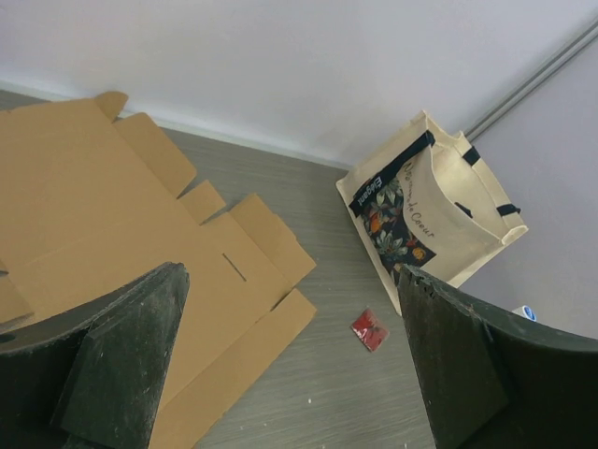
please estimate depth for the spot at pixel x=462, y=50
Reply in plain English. The spot at pixel x=462, y=50 is at a depth of 75.3 cm.
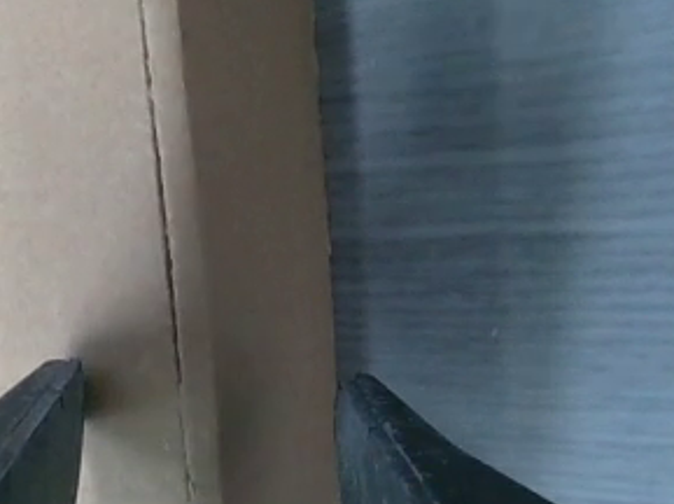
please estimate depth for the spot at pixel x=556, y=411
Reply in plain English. The spot at pixel x=556, y=411 is at a depth of 18.1 cm.
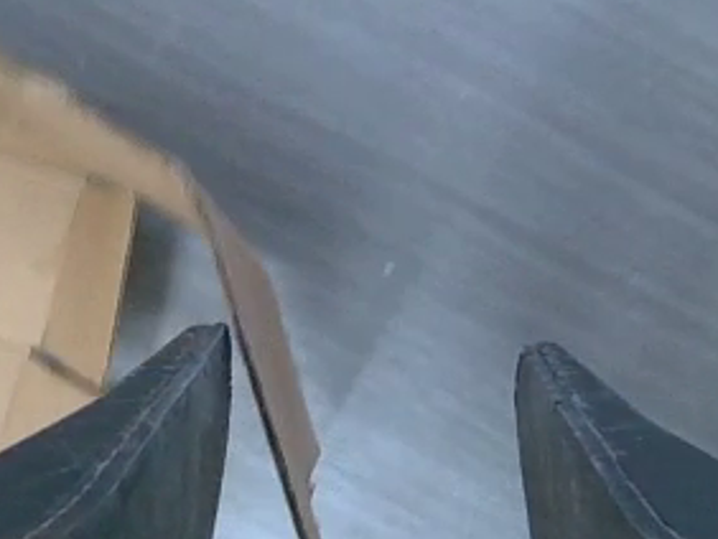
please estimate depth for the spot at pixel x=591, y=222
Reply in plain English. The spot at pixel x=591, y=222 is at a depth of 33.6 cm.
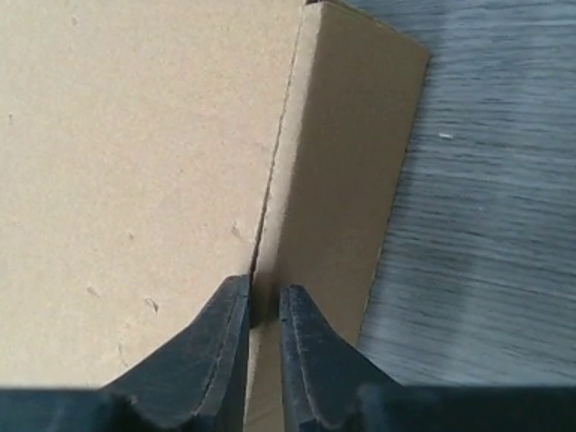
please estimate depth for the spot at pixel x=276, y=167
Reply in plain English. The spot at pixel x=276, y=167 is at a depth of 14.3 cm.
